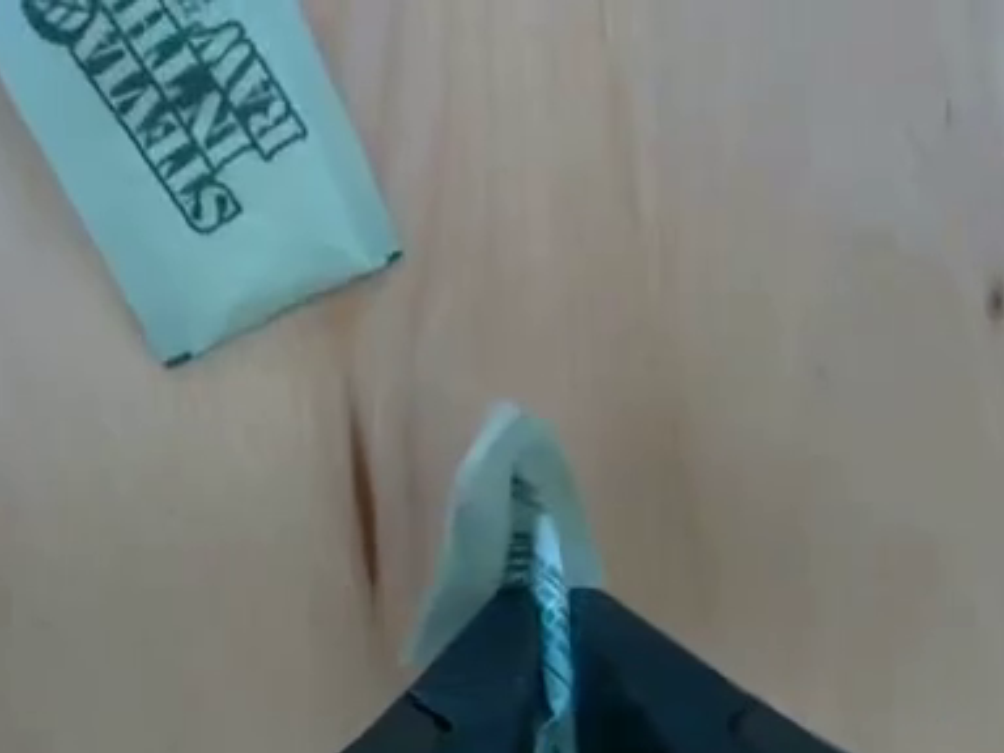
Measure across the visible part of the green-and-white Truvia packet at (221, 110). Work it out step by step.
Physical size ≈ 3.6 cm
Opposite edges: (63, 185), (324, 62)
Size in pixels = sqrt((324 - 63)^2 + (185 - 62)^2) = 289 px
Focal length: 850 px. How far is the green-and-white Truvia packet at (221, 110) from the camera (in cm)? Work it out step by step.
Depth = focal length * physical size / size in pixels = 850 * 3.6 / 289 = 10.6 cm
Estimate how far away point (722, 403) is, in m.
0.113
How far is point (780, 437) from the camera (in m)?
0.114
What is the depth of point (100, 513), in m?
0.113
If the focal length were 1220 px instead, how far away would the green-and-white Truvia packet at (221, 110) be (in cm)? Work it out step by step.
Depth = focal length * physical size / size in pixels = 1220 * 3.6 / 289 = 15.2 cm
